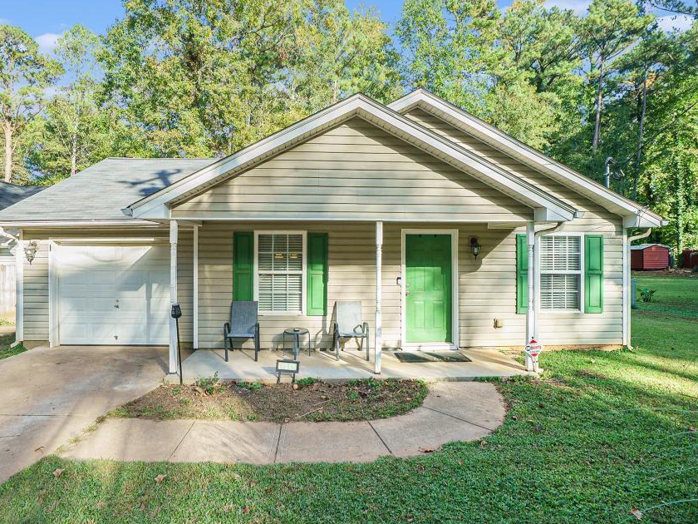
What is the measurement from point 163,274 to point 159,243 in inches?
22.7

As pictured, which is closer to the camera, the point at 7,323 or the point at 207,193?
the point at 207,193

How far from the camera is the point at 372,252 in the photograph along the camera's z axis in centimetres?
713

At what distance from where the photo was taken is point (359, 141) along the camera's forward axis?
5728 millimetres

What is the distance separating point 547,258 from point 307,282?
4.45 meters

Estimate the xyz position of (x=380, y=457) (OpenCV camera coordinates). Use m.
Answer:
(0.28, 1.75, 3.58)

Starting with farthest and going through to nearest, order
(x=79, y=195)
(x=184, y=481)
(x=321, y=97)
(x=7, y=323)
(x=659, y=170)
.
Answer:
(x=659, y=170) > (x=321, y=97) > (x=7, y=323) > (x=79, y=195) > (x=184, y=481)

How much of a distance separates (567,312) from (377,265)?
13.5 feet

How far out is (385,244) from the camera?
711cm

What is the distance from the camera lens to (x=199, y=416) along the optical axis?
4446mm

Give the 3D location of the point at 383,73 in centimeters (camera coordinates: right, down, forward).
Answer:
(190, -1060, 2253)

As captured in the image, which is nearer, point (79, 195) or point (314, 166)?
point (314, 166)

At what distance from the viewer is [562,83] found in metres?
25.3

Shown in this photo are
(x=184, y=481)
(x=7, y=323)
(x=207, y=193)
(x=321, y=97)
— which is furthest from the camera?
(x=321, y=97)

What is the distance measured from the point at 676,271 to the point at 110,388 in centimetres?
3154

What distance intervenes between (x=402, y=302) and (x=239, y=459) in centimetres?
427

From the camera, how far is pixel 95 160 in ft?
83.1

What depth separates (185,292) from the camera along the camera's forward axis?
23.0ft

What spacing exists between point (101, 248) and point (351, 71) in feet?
62.5

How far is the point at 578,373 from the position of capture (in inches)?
241

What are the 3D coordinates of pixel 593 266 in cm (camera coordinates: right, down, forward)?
(444, 8, 745)

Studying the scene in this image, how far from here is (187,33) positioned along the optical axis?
16.3m

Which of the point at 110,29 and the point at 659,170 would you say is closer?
the point at 110,29
